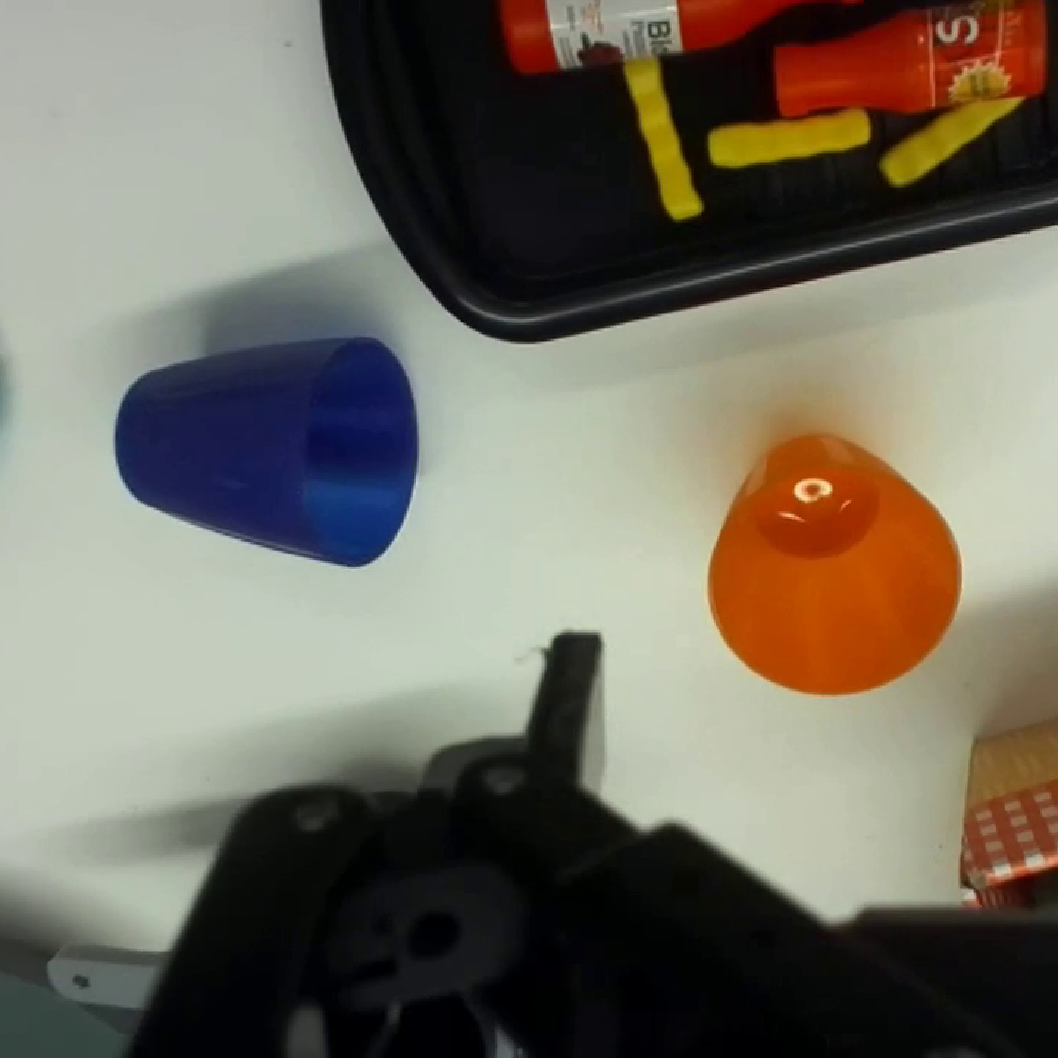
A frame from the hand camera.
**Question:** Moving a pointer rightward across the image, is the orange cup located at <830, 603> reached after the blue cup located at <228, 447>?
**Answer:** yes

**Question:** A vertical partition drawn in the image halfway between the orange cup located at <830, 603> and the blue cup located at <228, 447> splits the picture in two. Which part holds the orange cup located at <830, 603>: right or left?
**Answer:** right

